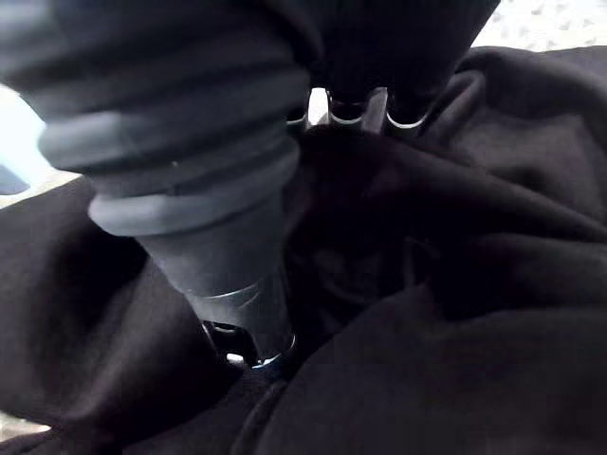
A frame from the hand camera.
1. What depth would a depth sensor at the camera report for pixel 325,66, in mm? Just the number.
62
2. What distance separates pixel 436,352 from pixel 481,323, in mm? Just the number.
13
3. Find the depth of pixel 158,333. Use mm. Just the number.
78
4. Find the distance between pixel 355,81 and the camera. Use mm. Just the number.
68
5. Need depth of pixel 436,352 from the camera. Use mm. Just the number.
67
6. In this photo, does pixel 481,323 lie less than 45 millimeters from the point the shot was taken from? Yes or no?
No
7. Say the depth of pixel 346,67. Use mm. Just the number.
63
